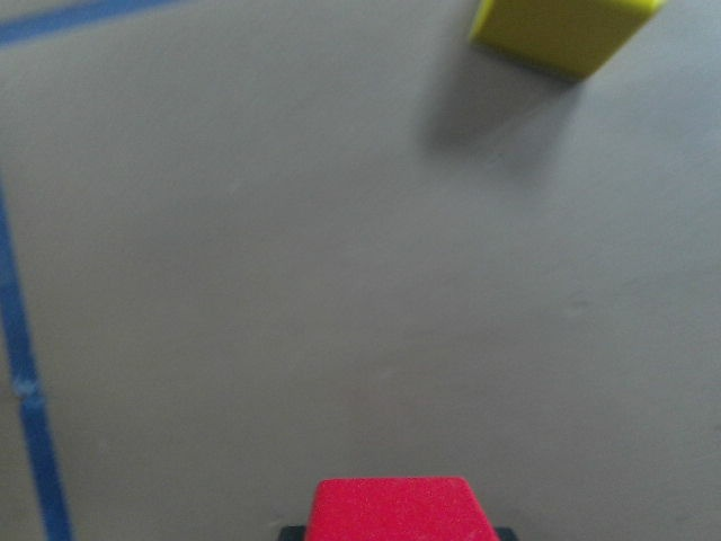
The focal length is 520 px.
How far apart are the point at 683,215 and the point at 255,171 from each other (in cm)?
16.8

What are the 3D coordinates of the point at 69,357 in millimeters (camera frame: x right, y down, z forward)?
(-108, 31, 194)

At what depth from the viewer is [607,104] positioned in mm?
207

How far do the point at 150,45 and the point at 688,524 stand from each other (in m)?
0.275

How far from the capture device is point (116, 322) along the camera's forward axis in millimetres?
195

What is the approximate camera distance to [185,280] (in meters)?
0.197

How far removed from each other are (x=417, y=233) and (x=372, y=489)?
3.65 inches

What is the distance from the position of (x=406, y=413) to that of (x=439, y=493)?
0.041 meters

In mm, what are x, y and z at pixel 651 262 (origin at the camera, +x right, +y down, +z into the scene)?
(113, -4, 203)

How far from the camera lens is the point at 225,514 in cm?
19.1

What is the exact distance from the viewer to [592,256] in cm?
20.2

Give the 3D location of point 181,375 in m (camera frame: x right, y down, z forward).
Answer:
(-0.066, 0.038, 0.194)

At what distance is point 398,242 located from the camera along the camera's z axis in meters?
0.201

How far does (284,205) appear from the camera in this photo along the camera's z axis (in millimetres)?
200

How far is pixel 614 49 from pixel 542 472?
0.504ft

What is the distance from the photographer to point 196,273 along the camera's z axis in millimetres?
197

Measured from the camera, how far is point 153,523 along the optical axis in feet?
0.624

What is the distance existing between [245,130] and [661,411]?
7.57 inches
